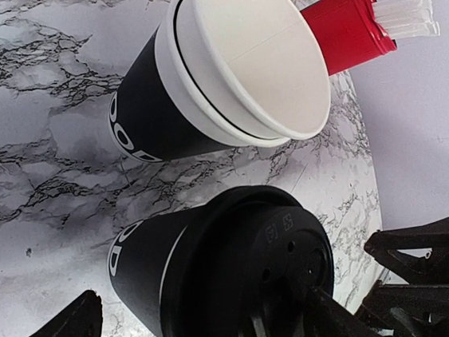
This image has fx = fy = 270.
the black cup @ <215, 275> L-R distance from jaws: 0.004 m to the right
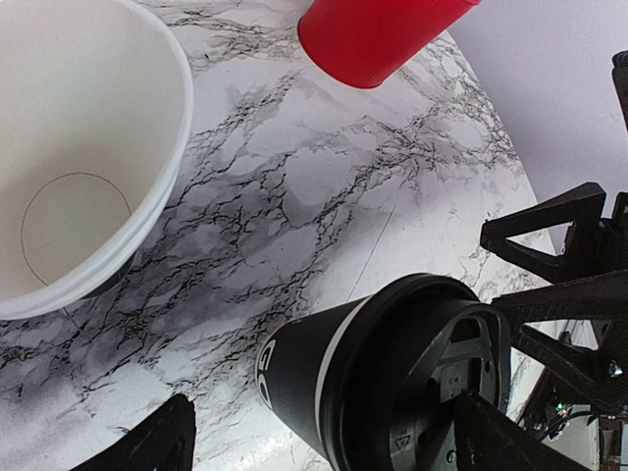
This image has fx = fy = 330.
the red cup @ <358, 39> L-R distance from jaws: 0.030 m to the right
